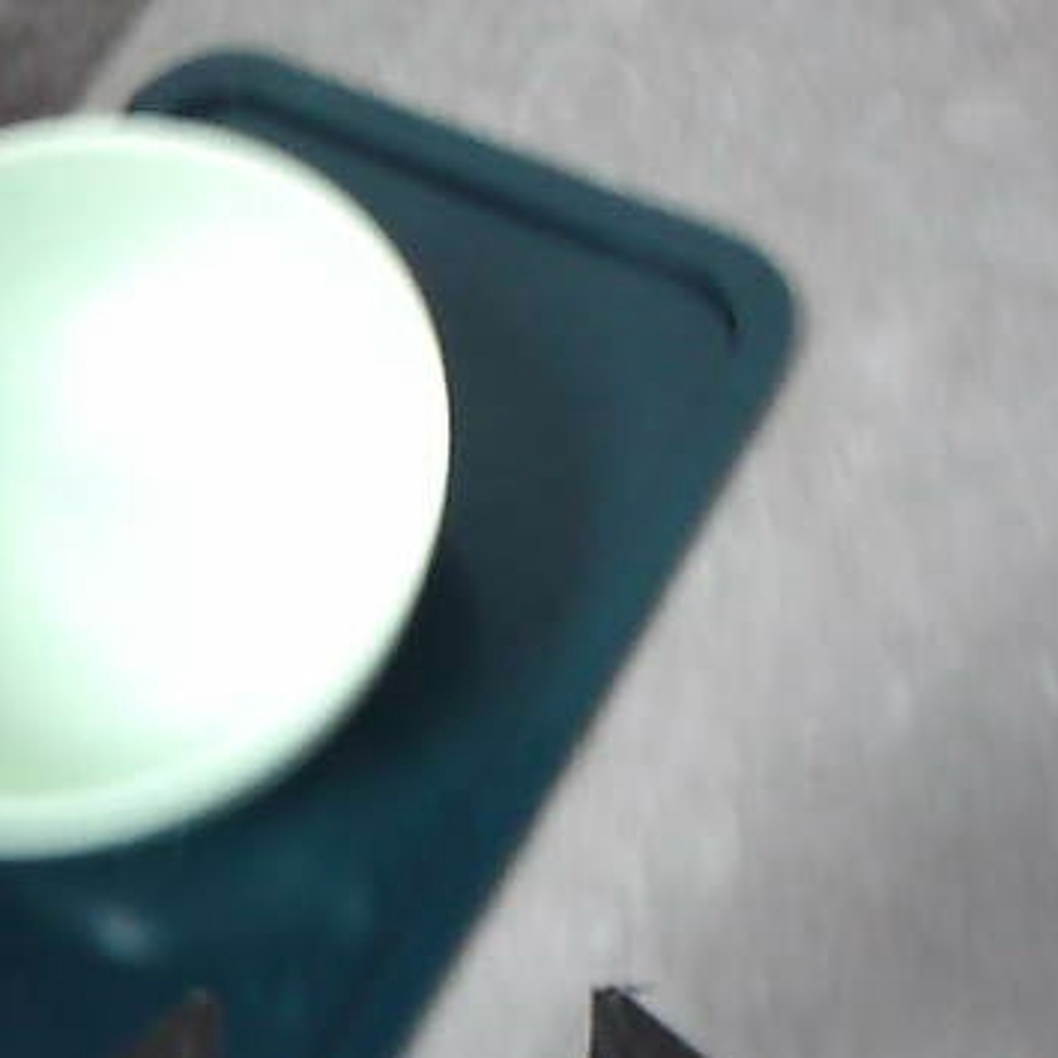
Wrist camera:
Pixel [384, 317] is 5.7 centimeters above the table.
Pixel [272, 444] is 2.0 centimeters above the table.
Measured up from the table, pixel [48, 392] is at 2.4 centimeters.
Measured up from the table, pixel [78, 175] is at 5.7 centimeters.
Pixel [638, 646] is 0.0 centimeters above the table.
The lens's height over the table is 25.6 centimeters.
